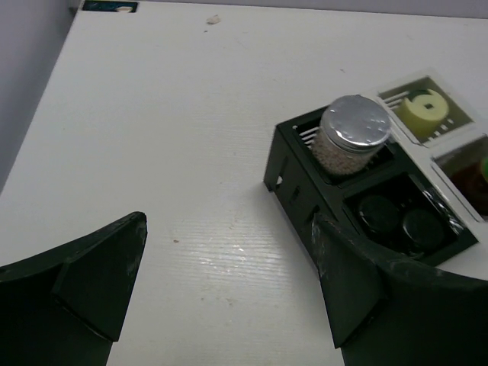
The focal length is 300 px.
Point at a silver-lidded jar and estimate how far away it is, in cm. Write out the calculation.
Pixel: (354, 129)
Opposite edges: (322, 165), (375, 103)
Span in pixels = √((375 - 322)² + (165 - 103)²) = 82 px
Physical span ≈ 7.3 cm
Distance from the camera = focal length × physical span / span in pixels = 300 × 7.3 / 82 = 26.7 cm
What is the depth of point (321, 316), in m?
0.352
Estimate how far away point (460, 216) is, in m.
0.274
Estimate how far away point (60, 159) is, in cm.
43.7
